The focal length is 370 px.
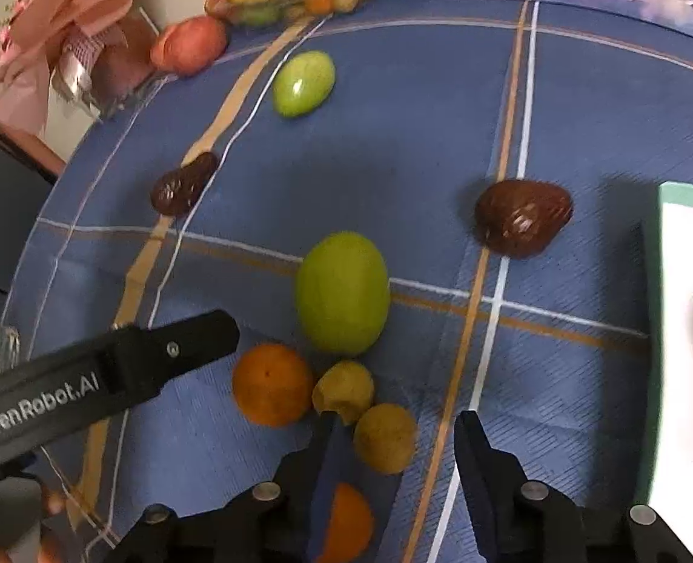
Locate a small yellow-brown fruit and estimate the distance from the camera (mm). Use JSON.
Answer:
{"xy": [384, 438], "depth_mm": 122}

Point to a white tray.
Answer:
[667, 286]

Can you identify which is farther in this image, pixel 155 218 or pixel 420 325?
pixel 155 218

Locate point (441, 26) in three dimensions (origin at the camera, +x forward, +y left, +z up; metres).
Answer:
(0.235, -0.065, 0.202)

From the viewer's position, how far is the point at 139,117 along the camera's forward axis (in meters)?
0.374

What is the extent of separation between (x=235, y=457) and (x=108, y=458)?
0.118m

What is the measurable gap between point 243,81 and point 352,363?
282 millimetres

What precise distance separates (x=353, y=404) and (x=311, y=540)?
73 millimetres

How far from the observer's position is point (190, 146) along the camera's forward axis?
280 millimetres

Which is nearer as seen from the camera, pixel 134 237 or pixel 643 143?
pixel 643 143

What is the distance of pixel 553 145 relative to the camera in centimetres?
16.1

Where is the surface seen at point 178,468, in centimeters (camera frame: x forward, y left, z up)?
(16.8, 9.5, -9.7)

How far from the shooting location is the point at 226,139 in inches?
10.26

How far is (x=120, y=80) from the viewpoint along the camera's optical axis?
0.380 meters

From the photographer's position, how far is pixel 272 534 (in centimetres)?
6.1

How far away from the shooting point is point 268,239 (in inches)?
7.91

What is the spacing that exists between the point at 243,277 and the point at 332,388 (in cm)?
9.0

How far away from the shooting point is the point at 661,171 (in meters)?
0.133

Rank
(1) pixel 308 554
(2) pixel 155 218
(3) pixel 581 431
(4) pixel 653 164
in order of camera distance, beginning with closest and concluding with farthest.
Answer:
(1) pixel 308 554 < (3) pixel 581 431 < (4) pixel 653 164 < (2) pixel 155 218

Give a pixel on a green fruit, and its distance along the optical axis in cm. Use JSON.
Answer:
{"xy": [341, 293], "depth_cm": 13.6}
